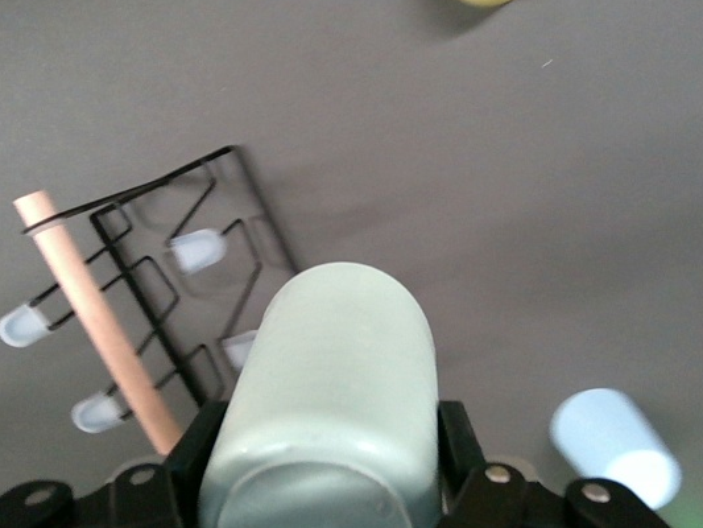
farther object (the blue cup at [615, 444] | the spot at [306, 415]) ... The blue cup at [615, 444]
the spot at [191, 194] range from camera ... 413 millimeters
the spot at [505, 160] range from camera ... 413 millimeters
the spot at [5, 163] depth estimate ... 402 millimeters
distance camera to the spot at [554, 16] ... 386 millimeters
